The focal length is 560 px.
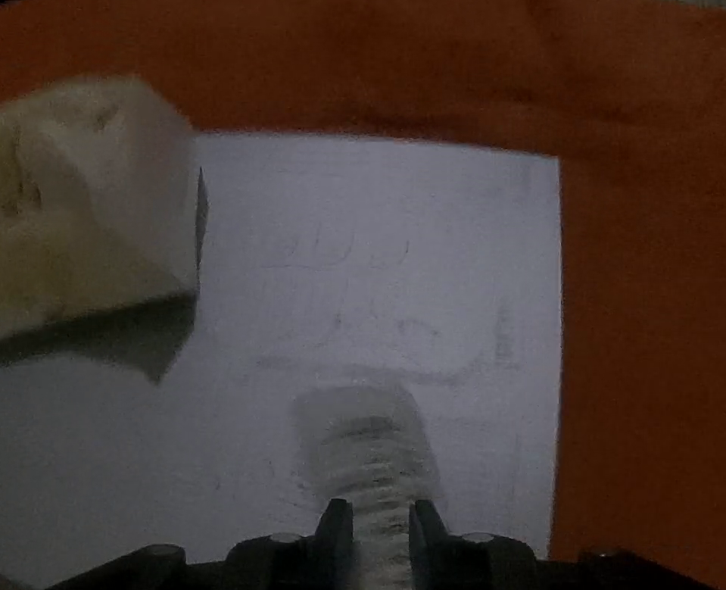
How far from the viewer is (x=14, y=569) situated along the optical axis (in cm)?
19.9

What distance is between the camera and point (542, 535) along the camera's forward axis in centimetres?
19.2

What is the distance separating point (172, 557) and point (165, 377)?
163 millimetres

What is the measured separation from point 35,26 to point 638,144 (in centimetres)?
57.9

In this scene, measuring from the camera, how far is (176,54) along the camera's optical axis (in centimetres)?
40.6

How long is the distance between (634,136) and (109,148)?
29.0 cm

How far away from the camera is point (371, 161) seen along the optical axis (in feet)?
0.921

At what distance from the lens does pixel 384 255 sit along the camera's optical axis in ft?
0.831

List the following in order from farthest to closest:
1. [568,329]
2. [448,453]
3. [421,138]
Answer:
1. [421,138]
2. [568,329]
3. [448,453]

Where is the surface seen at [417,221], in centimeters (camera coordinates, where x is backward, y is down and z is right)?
(-26.2, -3.4, 2.5)

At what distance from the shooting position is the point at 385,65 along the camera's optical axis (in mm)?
365

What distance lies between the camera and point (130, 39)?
430 mm

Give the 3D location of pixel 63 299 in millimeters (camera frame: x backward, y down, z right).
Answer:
(-226, -2, -132)

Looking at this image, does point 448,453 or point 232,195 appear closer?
point 448,453

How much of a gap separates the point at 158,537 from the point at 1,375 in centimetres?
12.7

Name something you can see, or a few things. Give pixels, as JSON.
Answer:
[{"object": "white remote", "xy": [371, 477]}]

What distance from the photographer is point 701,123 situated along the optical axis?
0.314 meters
